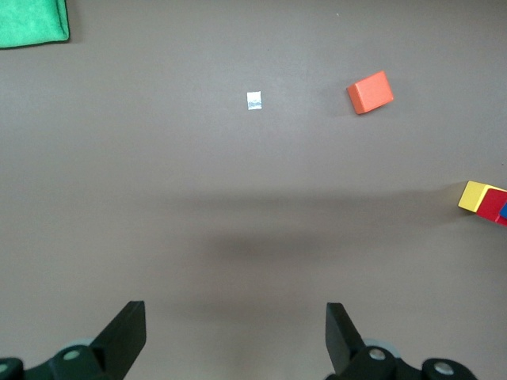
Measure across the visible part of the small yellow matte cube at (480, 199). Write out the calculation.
Physical span ≈ 4.7 cm
Edge pixels: (477, 210), (486, 183)
Span in the image = √((486 − 477)² + (210 − 183)²) = 28 px
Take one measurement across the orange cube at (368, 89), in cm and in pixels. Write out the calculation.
Physical span ≈ 4.8 cm
Edge pixels: (364, 79), (376, 107)
Span in the image = √((376 − 364)² + (107 − 79)²) = 30 px
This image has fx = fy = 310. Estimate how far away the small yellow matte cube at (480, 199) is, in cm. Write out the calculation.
Depth = focal length × physical span ÷ span in the image = 310 × 4.7 ÷ 28 = 52.0 cm
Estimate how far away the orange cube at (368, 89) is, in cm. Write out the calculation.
Depth = focal length × physical span ÷ span in the image = 310 × 4.8 ÷ 30 = 49.6 cm
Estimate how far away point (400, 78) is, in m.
0.523
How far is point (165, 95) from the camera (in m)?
0.542
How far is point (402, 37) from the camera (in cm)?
51.1
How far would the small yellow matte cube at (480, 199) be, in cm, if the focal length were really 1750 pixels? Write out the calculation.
Depth = focal length × physical span ÷ span in the image = 1750 × 4.7 ÷ 28 = 293.8 cm
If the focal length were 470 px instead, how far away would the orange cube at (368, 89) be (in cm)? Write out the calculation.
Depth = focal length × physical span ÷ span in the image = 470 × 4.8 ÷ 30 = 75.2 cm
